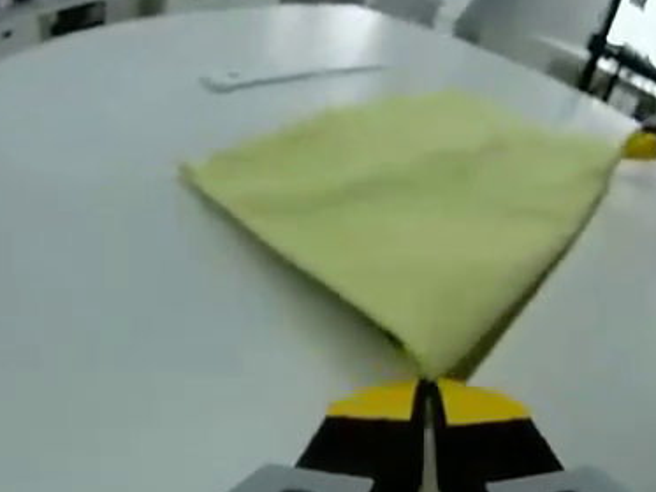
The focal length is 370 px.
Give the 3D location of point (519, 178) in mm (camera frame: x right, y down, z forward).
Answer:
(150, -53, 264)

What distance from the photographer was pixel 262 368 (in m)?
0.144

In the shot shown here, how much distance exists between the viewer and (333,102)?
0.353 metres

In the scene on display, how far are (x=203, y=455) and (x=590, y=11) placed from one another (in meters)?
4.996

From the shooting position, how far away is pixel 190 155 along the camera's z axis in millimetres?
256

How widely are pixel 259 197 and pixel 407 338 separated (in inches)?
4.69

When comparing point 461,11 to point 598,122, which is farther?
point 461,11

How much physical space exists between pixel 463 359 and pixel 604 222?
200 mm

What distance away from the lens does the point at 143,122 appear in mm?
292

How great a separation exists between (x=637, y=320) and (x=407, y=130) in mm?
237

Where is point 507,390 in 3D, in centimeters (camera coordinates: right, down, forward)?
(7.3, 6.4, 13.8)

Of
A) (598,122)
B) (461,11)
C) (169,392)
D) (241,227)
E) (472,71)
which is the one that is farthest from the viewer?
(461,11)

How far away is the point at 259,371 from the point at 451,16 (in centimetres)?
466.3

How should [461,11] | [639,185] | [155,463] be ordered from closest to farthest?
[155,463]
[639,185]
[461,11]

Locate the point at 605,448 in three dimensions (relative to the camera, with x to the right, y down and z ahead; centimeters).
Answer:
(11.2, 9.3, 11.1)

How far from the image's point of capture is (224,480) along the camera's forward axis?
0.108 metres

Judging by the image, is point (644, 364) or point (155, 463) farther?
point (644, 364)

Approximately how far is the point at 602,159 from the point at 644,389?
298 millimetres

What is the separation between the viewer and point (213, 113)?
311 millimetres

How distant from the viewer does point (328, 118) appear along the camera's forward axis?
0.309m

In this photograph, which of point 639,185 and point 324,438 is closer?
point 324,438

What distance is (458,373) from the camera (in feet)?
0.475

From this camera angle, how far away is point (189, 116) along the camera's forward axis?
303mm
